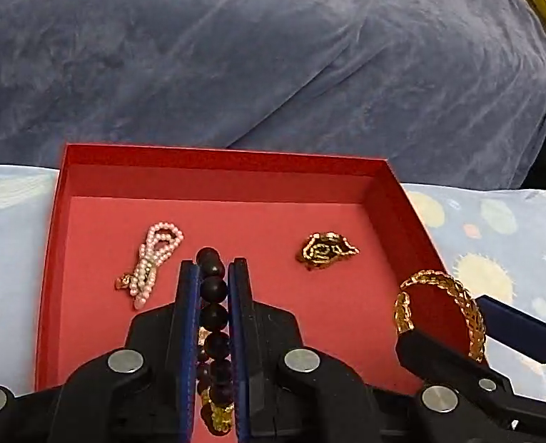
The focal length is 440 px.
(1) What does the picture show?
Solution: A robot gripper holds dark beads over a red box containing small pieces of jewellery, with a grey-blue cloth behind.
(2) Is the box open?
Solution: Yes, it's open.
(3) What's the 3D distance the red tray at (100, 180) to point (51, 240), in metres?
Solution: roughly 0.079 meters
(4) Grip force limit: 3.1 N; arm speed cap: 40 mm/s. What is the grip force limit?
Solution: 3.1 N
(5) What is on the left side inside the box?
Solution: It is a looped string of small, pale, pearl-like beads.
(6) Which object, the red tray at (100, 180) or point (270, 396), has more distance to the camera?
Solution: the red tray at (100, 180)
